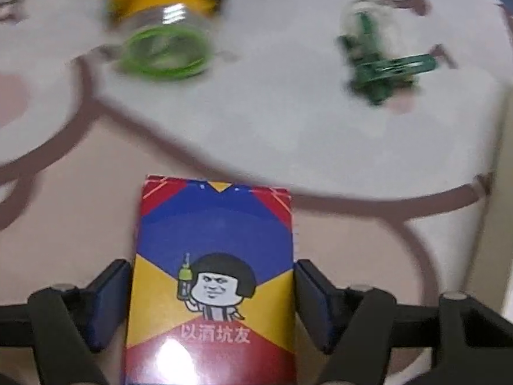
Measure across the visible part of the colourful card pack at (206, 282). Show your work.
Physical size ≈ 4.8 cm
Edge pixels: (133, 279), (292, 287)
Size in the image = √((292 − 133)² + (287 − 279)²) = 159 px
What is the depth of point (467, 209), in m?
0.203
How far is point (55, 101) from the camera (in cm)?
19.9
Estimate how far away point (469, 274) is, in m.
0.181
